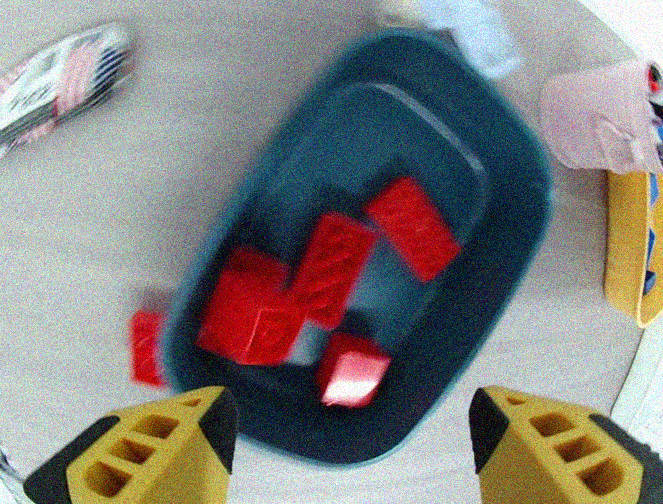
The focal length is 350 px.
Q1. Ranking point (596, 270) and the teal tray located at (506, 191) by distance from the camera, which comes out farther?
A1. Farther: point (596, 270)

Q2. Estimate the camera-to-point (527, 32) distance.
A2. 23.4 cm or so.

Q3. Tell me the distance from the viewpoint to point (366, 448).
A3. Somewhere near 19.7 cm.

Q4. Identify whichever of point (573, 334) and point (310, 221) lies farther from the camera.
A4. I'd go with point (573, 334).

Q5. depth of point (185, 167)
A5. I'd estimate 19.3 cm.

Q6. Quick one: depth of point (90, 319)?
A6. I'd estimate 19.0 cm.

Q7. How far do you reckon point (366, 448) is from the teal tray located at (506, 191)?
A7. About 19.7 cm, straight-line.

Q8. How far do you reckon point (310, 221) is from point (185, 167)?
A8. Around 8.6 cm, point to point.

